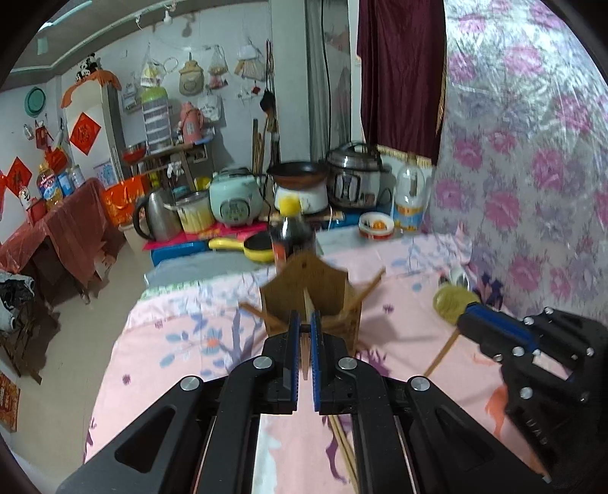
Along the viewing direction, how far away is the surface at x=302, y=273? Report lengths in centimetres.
36cm
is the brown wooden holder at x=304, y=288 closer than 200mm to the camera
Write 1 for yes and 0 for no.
0
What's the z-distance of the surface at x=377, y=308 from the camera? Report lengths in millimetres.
494mm
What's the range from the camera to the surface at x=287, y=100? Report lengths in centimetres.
180cm
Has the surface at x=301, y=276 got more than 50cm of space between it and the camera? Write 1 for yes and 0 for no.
0
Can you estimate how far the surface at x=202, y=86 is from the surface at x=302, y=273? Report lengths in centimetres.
228cm
